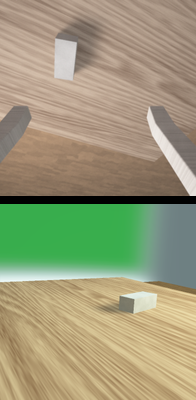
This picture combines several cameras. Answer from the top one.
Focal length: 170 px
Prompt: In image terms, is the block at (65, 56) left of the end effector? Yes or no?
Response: yes

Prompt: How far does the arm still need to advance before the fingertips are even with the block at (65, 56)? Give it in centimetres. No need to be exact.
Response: 20

